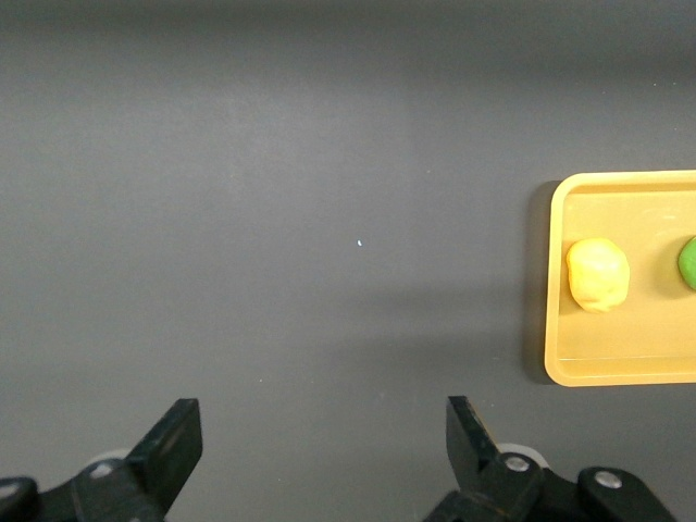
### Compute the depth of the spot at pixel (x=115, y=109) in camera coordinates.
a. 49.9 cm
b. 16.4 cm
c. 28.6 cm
a

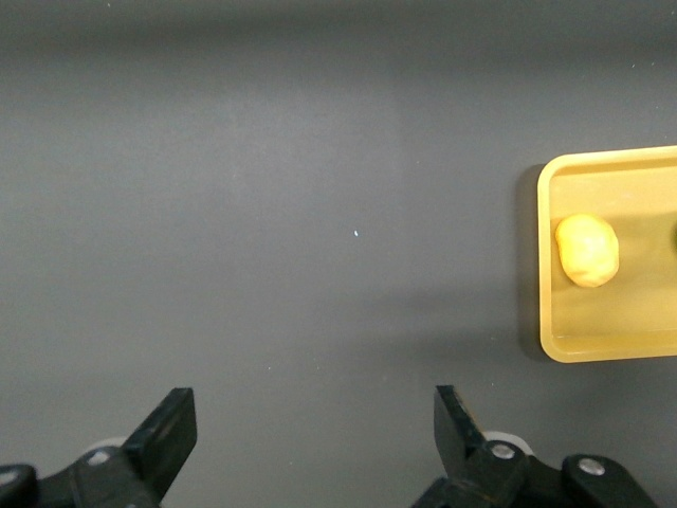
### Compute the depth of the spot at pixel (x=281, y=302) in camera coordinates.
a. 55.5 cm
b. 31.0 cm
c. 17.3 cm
a

